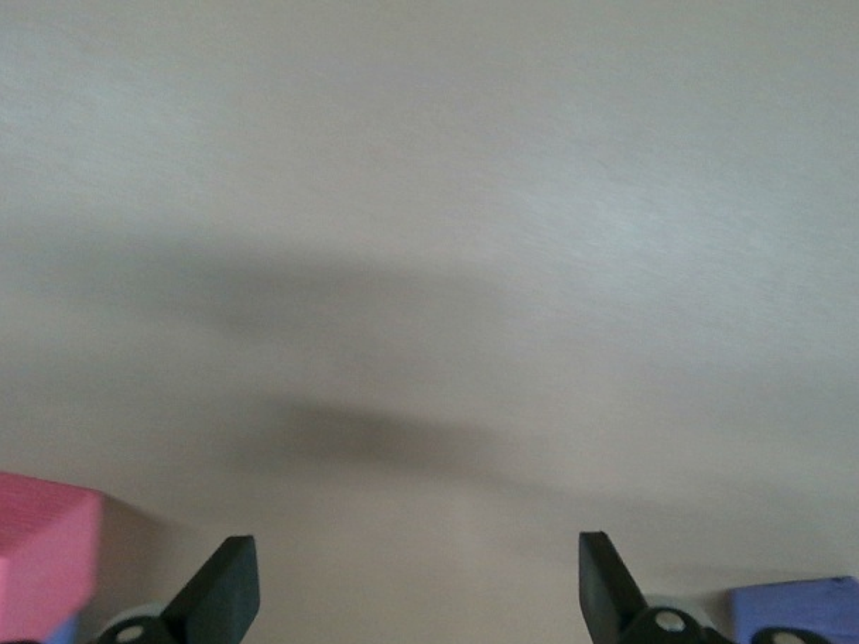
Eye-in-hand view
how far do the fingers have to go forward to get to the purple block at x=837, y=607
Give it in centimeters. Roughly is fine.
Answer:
In the pointing direction, the distance still to close between the jaws and the purple block at x=837, y=607 is 8cm.
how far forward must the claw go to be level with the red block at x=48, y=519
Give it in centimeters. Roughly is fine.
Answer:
In the gripper's forward direction, the gap from the tips to the red block at x=48, y=519 measures 7cm.
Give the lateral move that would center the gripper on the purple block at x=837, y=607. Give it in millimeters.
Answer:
Lining my fingers up with the purple block at x=837, y=607 takes a sideways move of 194mm right.
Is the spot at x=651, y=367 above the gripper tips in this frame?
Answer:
Yes.
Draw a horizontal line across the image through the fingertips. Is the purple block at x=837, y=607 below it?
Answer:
Yes.
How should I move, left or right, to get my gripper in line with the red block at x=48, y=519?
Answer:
To bring the tool in line with the red block at x=48, y=519, nudge it left.
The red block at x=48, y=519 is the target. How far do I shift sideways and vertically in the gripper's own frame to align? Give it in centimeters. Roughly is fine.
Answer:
In gripper coordinates, pointing the fingers straight at the red block at x=48, y=519 calls for a shift of 17cm left and 3cm down.
